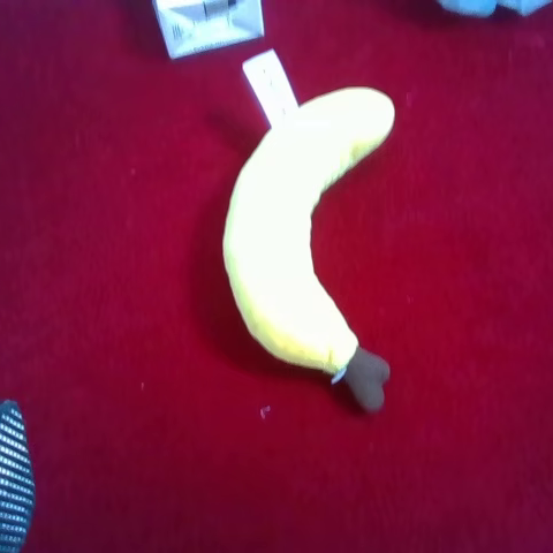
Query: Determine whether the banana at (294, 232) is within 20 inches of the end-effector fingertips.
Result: yep
